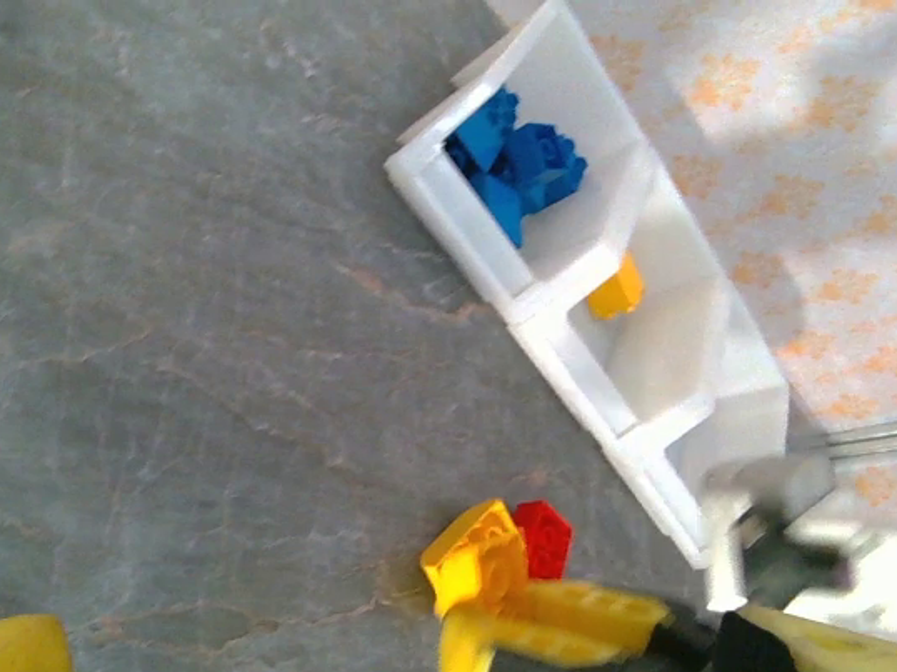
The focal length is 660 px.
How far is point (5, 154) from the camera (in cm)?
24.3
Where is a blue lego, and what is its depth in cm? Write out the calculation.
Location: (497, 195)
Edges: (483, 173), (521, 227)
Apparent size = √((521 - 483)² + (227 - 173)²) = 66 px
Physical size ≈ 4.0 cm
Distance = focal length · physical size / apparent size = 660 · 4.0 / 66 = 40.0 cm
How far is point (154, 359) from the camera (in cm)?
26.3
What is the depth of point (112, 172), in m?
0.269
